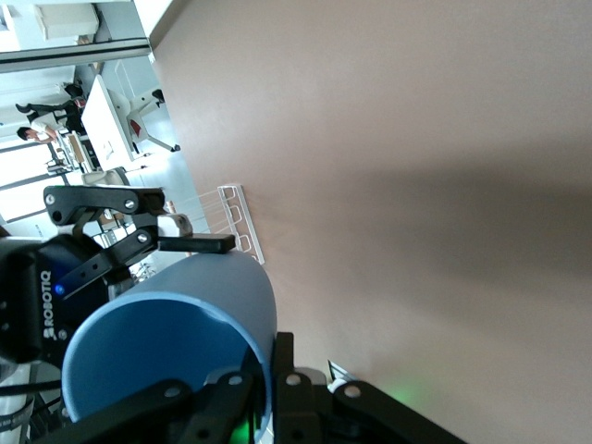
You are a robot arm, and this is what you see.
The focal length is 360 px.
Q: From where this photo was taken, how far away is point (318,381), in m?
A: 0.126 m or so.
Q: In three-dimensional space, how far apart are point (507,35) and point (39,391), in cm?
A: Just about 48.2 cm.
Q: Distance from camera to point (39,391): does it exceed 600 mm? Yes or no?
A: no
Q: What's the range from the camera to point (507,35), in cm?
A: 32.8 cm, roughly.
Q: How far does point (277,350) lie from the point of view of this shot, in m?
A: Around 0.140 m.
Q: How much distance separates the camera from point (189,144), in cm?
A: 112.6 cm or so.
